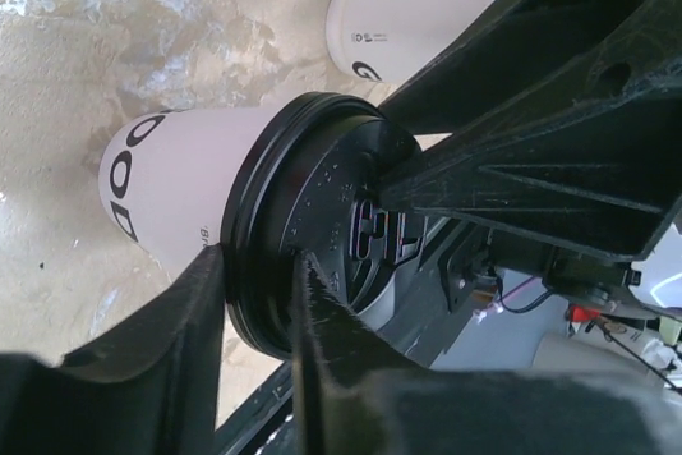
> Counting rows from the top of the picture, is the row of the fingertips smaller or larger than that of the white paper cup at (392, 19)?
larger
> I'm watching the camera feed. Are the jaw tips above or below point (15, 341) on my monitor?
above
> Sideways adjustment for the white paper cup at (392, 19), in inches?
right by 2.7
